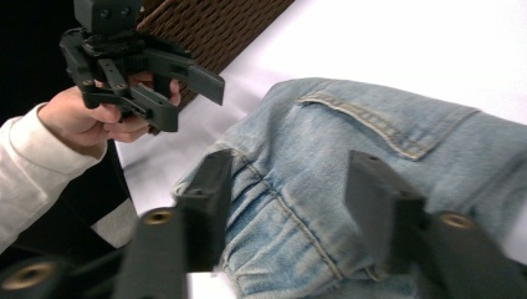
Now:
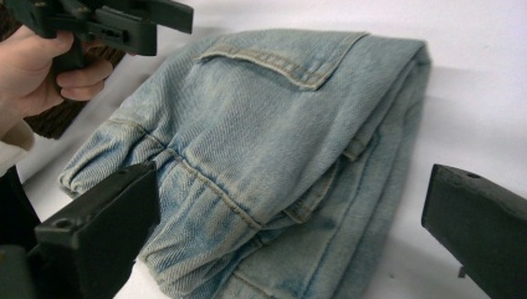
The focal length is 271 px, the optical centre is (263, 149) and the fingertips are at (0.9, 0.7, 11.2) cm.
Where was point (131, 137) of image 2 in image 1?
[236, 166]
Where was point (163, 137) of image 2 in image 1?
[261, 170]
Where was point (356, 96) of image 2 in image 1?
[457, 177]
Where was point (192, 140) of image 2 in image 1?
[287, 179]
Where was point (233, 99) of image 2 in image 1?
[331, 150]
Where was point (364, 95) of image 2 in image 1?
[467, 178]
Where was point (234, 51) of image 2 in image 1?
[336, 103]
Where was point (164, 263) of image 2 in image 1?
[253, 287]
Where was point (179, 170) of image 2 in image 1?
[275, 206]
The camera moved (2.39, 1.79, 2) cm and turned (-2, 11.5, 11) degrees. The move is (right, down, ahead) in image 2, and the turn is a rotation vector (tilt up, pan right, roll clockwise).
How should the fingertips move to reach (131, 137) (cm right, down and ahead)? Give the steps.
Match in image 1: (236, 166)
Lens distortion: small
With the camera's turn undone = (236, 166) rotated by (2, -11.5, -11) degrees = (183, 167)
Disparity in x = 183 - 131 = 52 px
Pixels from centre = 183 - 263 = -80 px
Depth = (focal length * move right - pixels from centre * move ahead) / disparity = (271 * 2.39 - (-80) * 2) / 52 = (647.69 - (-160)) / 52 = 807.69 / 52 = 15.5 cm
Right of the camera = (x - centre x) * depth / focal length = (131 - 263) * 15.5 / 271 = -7.5 cm
Down from the camera = (y - centre y) * depth / focal length = (137 - 149) * 15.5 / 271 = -0.7 cm
Offset = (right, down, depth) - fingertips = (-7.5, -0.7, 15.5) - (0.9, 0.7, 11.2) = (-8.4, -1.4, 4.3) cm
Is that point where the fingertips would close? no
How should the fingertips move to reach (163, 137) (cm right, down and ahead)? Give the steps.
Match in image 1: (261, 170)
Lens distortion: small
With the camera's turn undone = (261, 170) rotated by (2, -11.5, -11) degrees = (209, 166)
Disparity in x = 209 - 163 = 46 px
Pixels from centre = 209 - 263 = -54 px
Depth = (focal length * move right - pixels from centre * move ahead) / disparity = (271 * 2.39 - (-54) * 2) / 46 = (647.69 - (-108)) / 46 = 755.69 / 46 = 16.4 cm
Right of the camera = (x - centre x) * depth / focal length = (163 - 263) * 16.4 / 271 = -6.1 cm
Down from the camera = (y - centre y) * depth / focal length = (137 - 149) * 16.4 / 271 = -0.7 cm
Offset = (right, down, depth) - fingertips = (-6.1, -0.7, 16.4) - (0.9, 0.7, 11.2) = (-7.0, -1.4, 5.2) cm
Is that point where the fingertips would close? no
